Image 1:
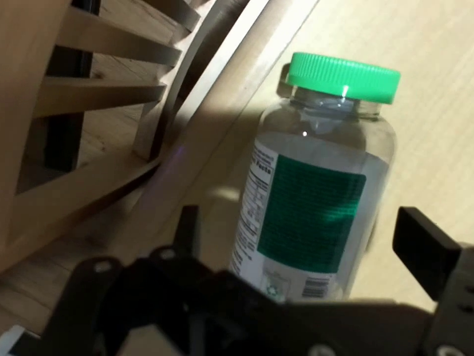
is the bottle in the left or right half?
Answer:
right
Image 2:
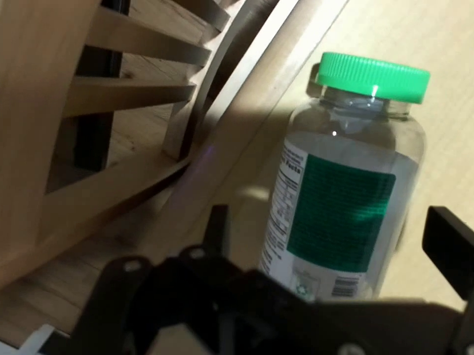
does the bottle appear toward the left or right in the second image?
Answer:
right
